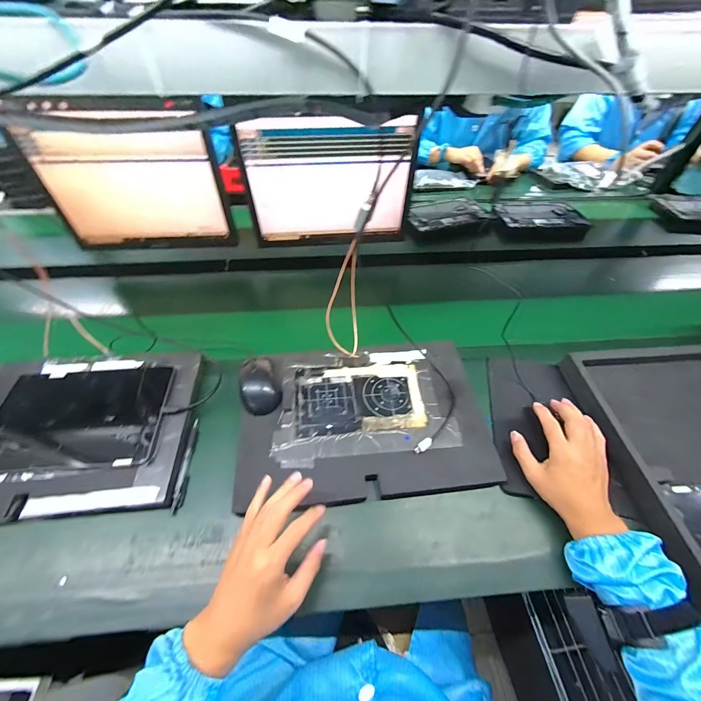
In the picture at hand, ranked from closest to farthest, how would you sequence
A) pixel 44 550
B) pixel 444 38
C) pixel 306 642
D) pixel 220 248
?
pixel 444 38, pixel 44 550, pixel 306 642, pixel 220 248

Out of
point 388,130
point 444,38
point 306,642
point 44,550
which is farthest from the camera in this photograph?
point 388,130

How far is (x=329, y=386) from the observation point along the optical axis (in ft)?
1.776

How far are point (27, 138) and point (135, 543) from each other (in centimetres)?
73.4

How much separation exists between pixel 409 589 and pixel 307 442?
9.11 inches

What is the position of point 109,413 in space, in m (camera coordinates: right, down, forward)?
(-0.373, 0.098, 0.489)

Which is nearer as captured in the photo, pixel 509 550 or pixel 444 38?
pixel 444 38

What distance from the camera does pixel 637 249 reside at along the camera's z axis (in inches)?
33.16

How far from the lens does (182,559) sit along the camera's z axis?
0.397m

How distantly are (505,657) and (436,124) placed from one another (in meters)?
1.642

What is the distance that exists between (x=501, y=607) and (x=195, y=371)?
870 mm

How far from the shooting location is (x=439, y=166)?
1.270 metres

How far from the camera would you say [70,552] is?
40.7cm

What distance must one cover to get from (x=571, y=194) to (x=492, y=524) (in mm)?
1137

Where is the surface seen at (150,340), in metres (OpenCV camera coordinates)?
(-0.362, -0.017, 0.572)

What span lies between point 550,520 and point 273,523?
0.371 metres

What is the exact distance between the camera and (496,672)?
71.7 cm

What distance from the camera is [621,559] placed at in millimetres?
357

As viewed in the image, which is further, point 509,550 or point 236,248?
point 236,248

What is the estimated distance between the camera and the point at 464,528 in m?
0.438

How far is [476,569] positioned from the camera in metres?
0.408

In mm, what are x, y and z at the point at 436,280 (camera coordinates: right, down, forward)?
(246, -201, 910)

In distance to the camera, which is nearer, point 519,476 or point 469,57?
point 469,57
